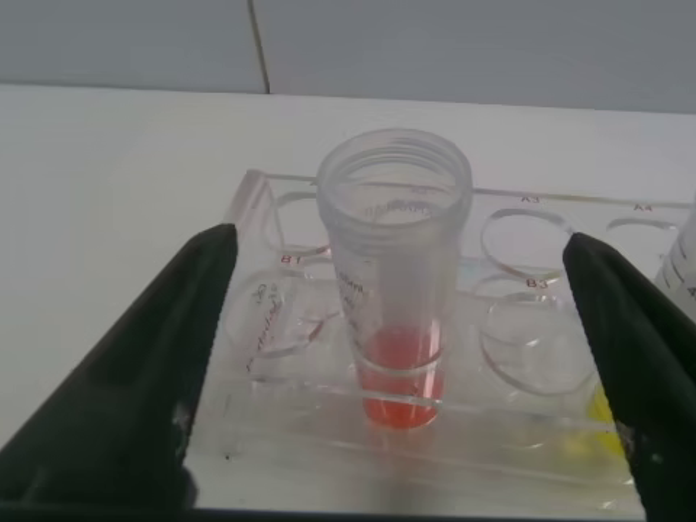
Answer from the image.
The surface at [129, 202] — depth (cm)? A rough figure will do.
29 centimetres

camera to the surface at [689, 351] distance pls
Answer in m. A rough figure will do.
0.08 metres

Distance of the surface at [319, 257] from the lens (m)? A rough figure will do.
0.25 metres

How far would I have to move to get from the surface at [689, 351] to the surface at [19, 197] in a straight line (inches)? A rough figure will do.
14 inches

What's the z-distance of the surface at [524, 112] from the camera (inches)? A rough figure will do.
13 inches

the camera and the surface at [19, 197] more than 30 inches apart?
no

